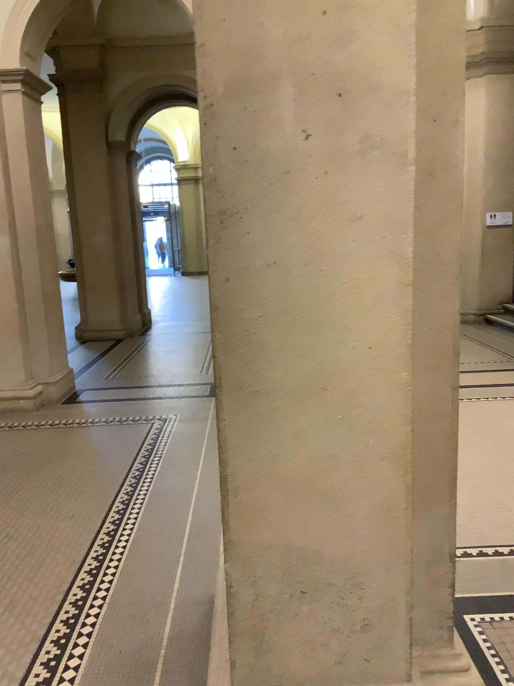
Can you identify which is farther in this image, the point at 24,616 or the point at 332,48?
the point at 24,616

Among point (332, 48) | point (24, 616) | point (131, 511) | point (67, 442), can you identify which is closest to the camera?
point (332, 48)

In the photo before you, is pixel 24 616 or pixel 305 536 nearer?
pixel 305 536

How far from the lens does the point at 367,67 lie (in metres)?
1.40

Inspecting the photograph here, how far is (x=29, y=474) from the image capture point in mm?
4012

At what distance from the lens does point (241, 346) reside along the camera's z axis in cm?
152

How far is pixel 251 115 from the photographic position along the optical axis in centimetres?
142

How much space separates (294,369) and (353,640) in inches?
32.8

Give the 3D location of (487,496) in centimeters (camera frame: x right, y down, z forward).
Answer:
(138, 95, 340)

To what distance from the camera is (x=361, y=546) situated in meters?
1.63

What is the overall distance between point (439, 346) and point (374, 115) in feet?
2.29

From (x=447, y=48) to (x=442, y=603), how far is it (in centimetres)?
166

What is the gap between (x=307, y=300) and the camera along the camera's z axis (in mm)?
1501

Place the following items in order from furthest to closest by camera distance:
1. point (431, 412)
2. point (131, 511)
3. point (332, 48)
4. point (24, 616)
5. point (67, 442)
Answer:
point (67, 442)
point (131, 511)
point (24, 616)
point (431, 412)
point (332, 48)

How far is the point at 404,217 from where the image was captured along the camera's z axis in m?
1.46

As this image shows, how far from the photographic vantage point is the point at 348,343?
1521 mm

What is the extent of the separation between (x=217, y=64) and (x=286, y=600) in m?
1.47

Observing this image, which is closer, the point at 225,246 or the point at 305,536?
the point at 225,246

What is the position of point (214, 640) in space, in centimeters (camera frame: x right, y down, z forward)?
(-13, 92, 172)

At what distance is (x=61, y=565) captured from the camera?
2869 mm

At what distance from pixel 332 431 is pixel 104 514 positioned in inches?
89.3

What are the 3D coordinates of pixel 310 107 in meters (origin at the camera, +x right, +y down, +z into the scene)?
(0.14, -0.57, 1.41)

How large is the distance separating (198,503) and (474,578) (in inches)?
63.1
